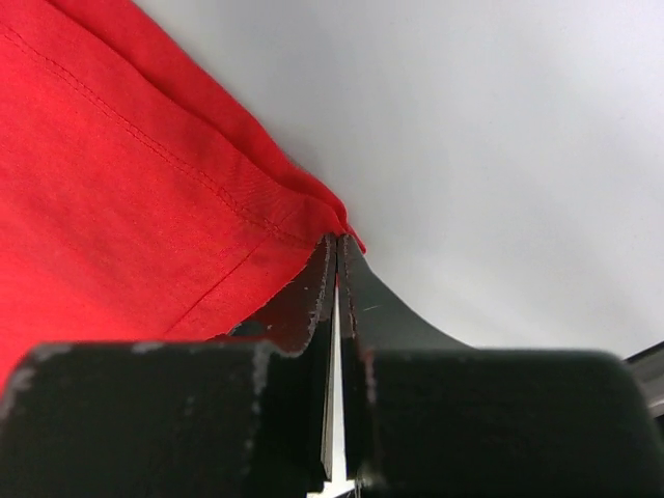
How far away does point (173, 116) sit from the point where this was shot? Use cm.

15.2 centimeters

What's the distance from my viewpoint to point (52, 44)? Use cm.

12.3 centimeters

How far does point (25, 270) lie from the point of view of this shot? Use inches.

6.5 inches

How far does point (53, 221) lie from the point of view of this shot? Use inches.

6.0 inches

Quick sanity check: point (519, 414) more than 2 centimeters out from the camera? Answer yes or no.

yes

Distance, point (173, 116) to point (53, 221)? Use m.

0.061 meters

